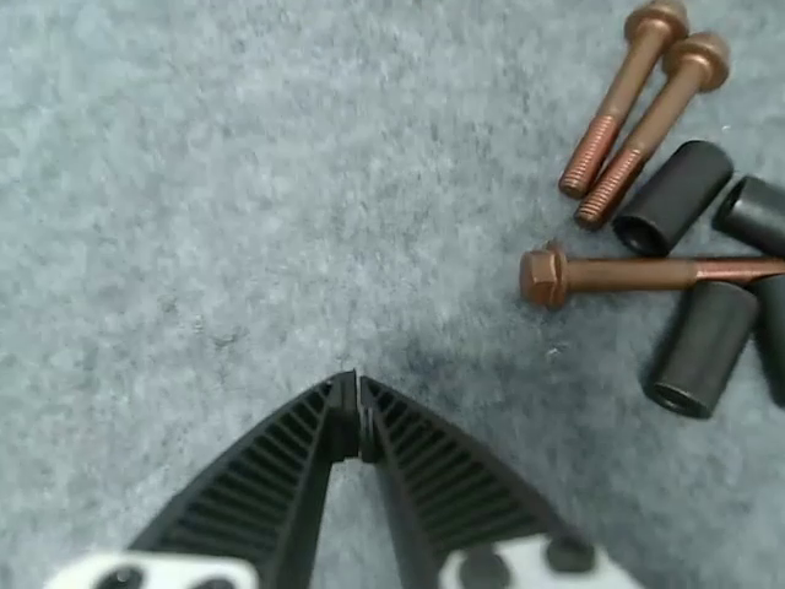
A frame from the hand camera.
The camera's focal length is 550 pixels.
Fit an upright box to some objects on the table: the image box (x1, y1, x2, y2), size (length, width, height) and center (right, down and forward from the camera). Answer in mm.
copper bolt: [575, 33, 730, 229], [73, 19, 17], [79, -51, 175] mm

